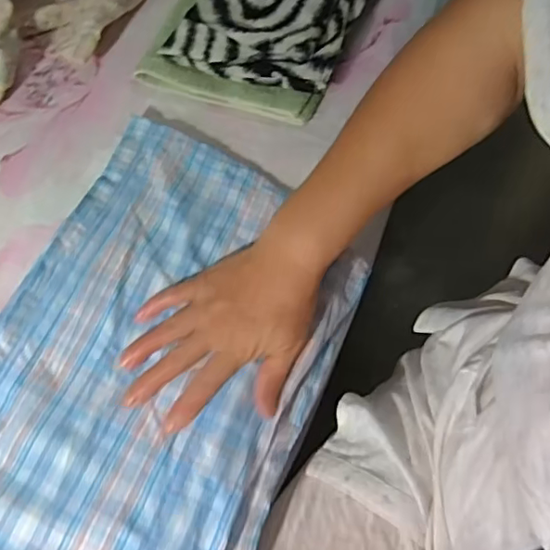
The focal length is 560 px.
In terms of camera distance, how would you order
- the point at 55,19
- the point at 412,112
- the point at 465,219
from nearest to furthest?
the point at 412,112 < the point at 55,19 < the point at 465,219

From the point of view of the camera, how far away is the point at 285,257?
401 mm

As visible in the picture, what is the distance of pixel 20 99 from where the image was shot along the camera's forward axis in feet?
1.75

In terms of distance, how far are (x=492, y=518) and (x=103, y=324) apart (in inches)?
11.57

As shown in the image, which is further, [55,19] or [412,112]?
[55,19]

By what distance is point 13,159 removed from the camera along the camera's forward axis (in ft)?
1.63

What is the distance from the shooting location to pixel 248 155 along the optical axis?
1.629ft

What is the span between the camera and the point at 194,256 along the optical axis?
45.3 cm

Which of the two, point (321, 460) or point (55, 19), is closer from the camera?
point (321, 460)

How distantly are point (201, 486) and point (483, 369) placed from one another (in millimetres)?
213

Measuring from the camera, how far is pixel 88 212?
0.47m

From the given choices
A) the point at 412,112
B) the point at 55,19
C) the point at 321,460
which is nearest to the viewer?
the point at 412,112

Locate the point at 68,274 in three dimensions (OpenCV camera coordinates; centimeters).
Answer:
(-17.0, -0.2, 44.9)

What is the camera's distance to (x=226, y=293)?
0.42 meters

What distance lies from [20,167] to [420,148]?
1.153ft

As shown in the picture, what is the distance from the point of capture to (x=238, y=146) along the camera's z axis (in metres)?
0.50

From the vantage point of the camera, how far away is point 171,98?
0.52 meters

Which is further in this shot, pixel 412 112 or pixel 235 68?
pixel 235 68

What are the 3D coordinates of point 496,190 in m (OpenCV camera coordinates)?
(0.322, -0.128, 0.848)

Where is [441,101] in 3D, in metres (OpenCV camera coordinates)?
(0.102, -0.109, 0.350)

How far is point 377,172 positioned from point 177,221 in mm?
174

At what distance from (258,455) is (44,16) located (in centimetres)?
49.2

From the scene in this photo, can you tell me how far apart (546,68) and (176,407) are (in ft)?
1.03
